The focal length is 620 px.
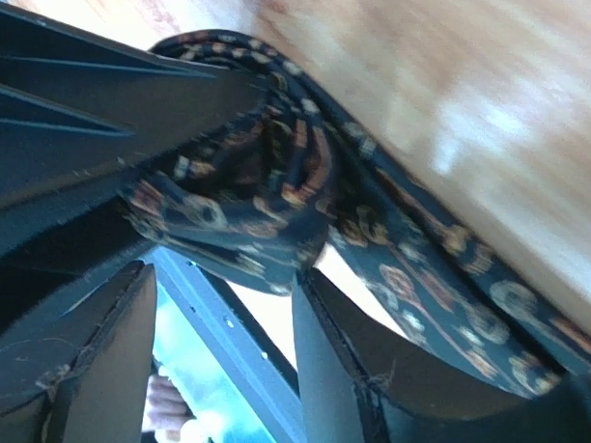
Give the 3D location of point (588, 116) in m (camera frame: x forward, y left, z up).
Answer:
(0.096, -0.042, 0.015)

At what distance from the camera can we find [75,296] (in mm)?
160

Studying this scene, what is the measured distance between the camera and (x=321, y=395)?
9.8 cm

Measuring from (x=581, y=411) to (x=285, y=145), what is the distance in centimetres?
12.0

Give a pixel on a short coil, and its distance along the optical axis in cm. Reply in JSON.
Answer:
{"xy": [237, 199], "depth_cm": 14.6}

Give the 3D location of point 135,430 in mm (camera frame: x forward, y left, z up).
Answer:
(116, 31, -40)

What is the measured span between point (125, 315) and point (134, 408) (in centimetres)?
2.0

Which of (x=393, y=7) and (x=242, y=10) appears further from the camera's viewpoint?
(x=242, y=10)

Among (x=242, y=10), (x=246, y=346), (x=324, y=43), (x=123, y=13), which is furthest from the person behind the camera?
(x=246, y=346)

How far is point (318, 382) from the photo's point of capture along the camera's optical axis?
0.327 ft

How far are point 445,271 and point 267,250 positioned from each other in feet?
0.129

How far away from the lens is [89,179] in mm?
132

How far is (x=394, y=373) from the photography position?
3.27 inches

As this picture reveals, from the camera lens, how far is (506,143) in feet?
0.367

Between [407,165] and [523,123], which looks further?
[407,165]

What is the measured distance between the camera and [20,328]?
15.3 cm

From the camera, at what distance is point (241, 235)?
0.140 meters

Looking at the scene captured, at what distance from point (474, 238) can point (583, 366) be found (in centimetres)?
3.0
